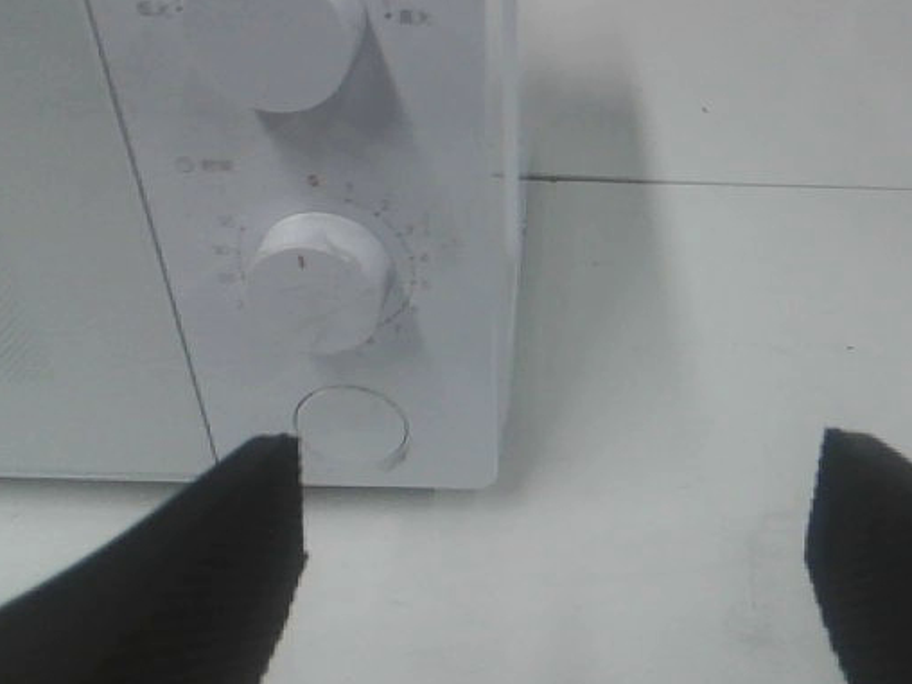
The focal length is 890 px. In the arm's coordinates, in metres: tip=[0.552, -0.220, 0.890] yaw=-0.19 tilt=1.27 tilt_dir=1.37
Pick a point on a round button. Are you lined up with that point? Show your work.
Round button: at (350, 428)
Going straight down, the gripper lands: below the picture
Offset right in the picture ~ -0.058 m
Offset up in the picture ~ 0.120 m
Picture right, in the arm's axes = (cos(yaw), sin(yaw)) = (cos(-0.19), sin(-0.19)) = (0.982, -0.189)
Picture up, in the arm's axes = (-sin(yaw), cos(yaw)) = (0.189, 0.982)
Move = offset right * picture right + offset up * picture up = -0.058 * (0.982, -0.189) + 0.120 * (0.189, 0.982) = (-0.034, 0.129) m
Goal = tip + move = (0.552, -0.220) + (-0.034, 0.129) = (0.518, -0.091) m
Length of the move = sqrt((-0.034)**2 + 0.129**2) = 0.133 m
Lined up (within 0.02 m)? 0.133 >= 0.02, so no
